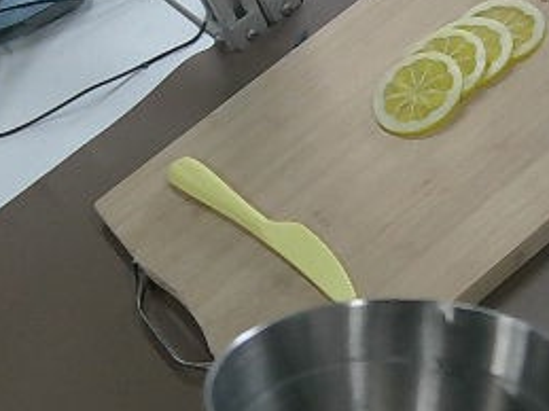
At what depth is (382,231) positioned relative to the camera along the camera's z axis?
0.548 metres

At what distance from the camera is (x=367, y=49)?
64.7 centimetres

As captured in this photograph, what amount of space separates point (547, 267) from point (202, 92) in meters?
0.291

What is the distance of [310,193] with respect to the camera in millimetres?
584

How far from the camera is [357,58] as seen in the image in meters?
0.645

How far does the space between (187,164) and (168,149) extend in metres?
0.029

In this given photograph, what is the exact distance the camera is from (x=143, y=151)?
68.5cm

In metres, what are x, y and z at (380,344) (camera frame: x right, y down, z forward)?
(0.022, 0.029, 0.206)

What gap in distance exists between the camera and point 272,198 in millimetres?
593

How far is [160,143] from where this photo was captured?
683mm

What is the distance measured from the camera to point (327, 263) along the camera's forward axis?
1.782 ft

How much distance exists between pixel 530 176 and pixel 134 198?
0.824 ft

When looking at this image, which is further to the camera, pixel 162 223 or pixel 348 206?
pixel 162 223

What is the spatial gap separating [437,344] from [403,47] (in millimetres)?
455

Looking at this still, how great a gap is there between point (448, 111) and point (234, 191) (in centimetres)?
13.8

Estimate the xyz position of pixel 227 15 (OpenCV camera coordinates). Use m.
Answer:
(-0.033, -0.134, 0.695)

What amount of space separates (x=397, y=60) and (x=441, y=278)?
0.175m

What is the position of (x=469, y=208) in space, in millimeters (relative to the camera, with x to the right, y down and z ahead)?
(107, 2, 536)

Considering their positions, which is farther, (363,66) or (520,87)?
(363,66)

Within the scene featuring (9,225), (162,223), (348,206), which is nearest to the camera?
(348,206)

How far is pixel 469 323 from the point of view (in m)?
0.202

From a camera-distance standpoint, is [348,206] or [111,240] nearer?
[348,206]

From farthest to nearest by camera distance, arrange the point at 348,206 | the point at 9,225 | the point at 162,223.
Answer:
the point at 9,225 → the point at 162,223 → the point at 348,206
